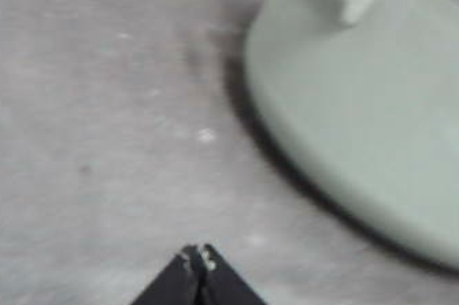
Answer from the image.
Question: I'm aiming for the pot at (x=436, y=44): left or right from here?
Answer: right

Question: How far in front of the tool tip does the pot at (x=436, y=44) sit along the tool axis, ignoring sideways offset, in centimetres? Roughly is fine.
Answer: approx. 16 cm

